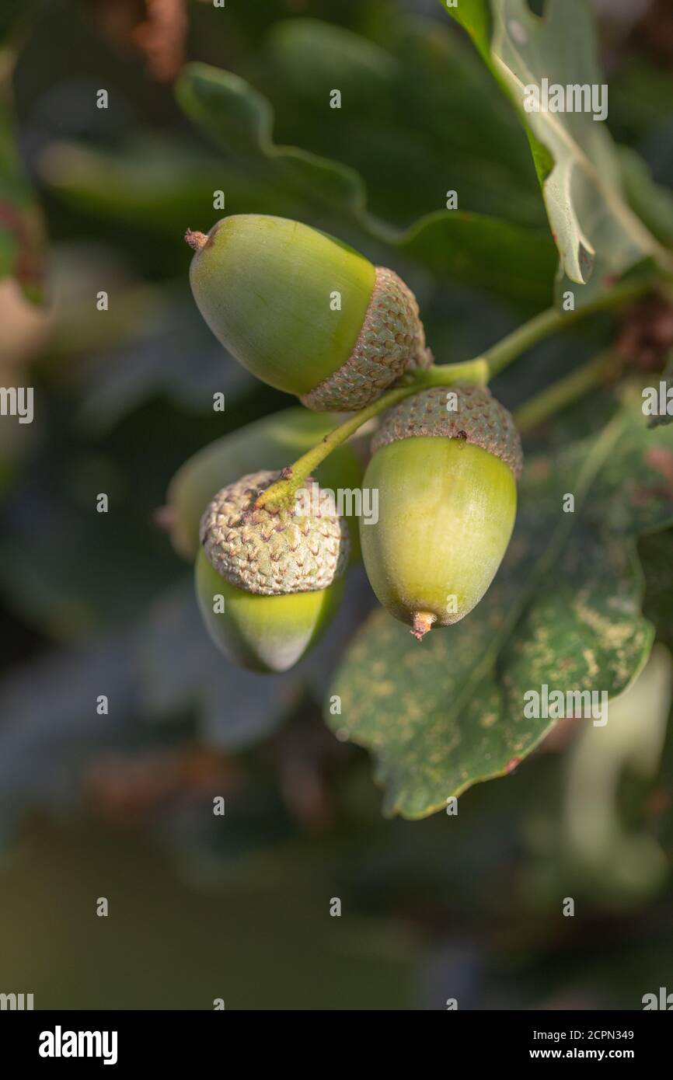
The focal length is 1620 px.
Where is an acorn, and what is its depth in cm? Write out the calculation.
Position in the image: (440, 503)
Edge pixels: (418, 637), (464, 387)
Span in pixels = √((464 − 418)² + (637 − 387)²) = 254 px
Actual span ≈ 2.6 cm
Depth = focal length × actual span / span in pixels = 1620 × 2.6 / 254 = 16.6 cm
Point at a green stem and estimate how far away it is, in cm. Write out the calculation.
Position in the image: (357, 420)
Edge pixels: (255, 504), (479, 357)
Span in pixels = √((479 − 255)² + (504 − 357)²) = 268 px
Actual span ≈ 2.8 cm
Depth = focal length × actual span / span in pixels = 1620 × 2.8 / 268 = 16.9 cm
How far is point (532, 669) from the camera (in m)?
0.192
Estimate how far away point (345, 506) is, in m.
0.178
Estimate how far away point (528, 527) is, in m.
0.212
